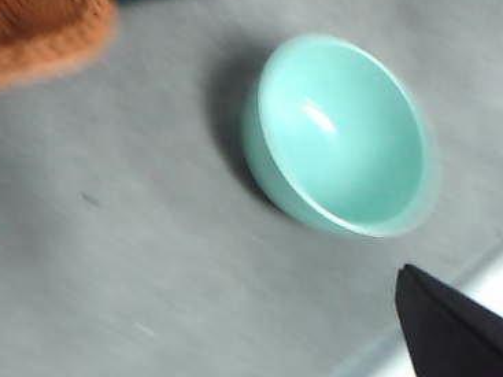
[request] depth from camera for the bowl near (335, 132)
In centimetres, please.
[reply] 42.5 centimetres
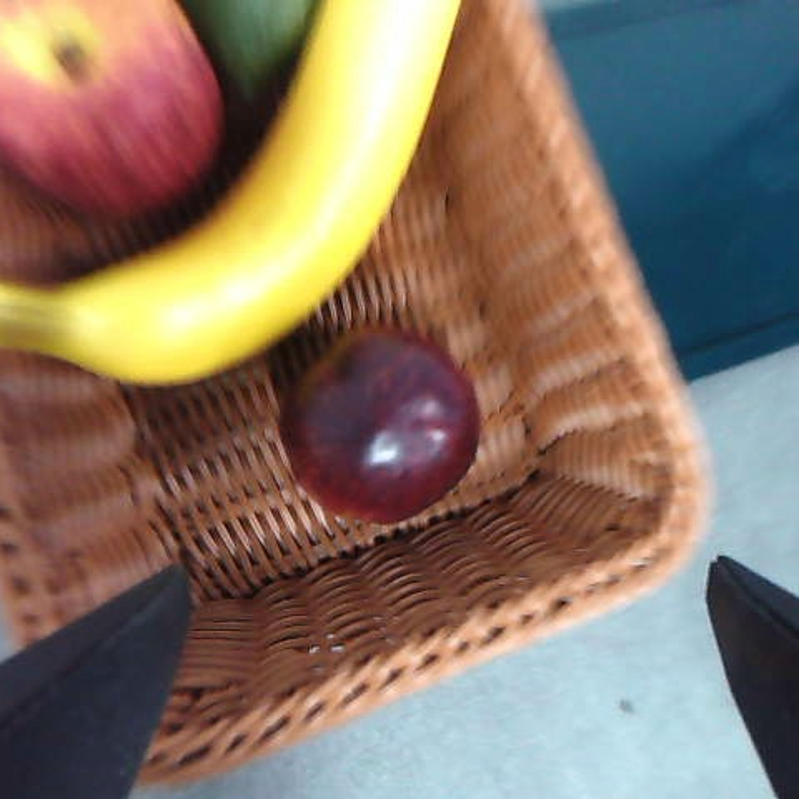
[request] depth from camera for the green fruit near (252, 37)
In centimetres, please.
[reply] 23.2 centimetres
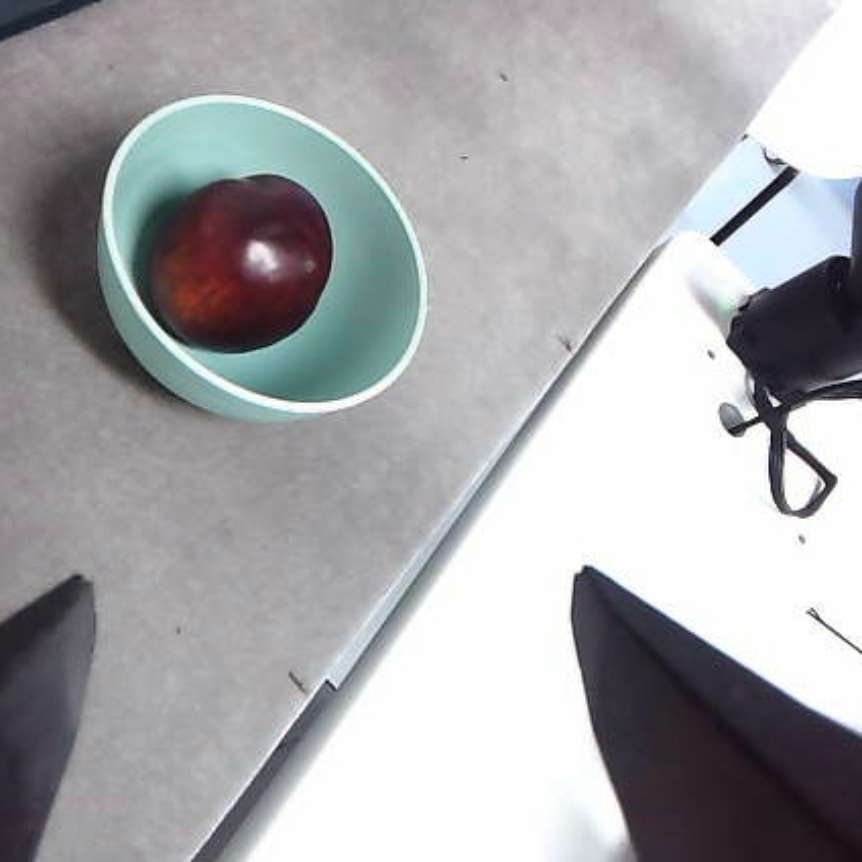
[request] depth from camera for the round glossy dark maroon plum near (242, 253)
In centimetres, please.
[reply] 30.4 centimetres
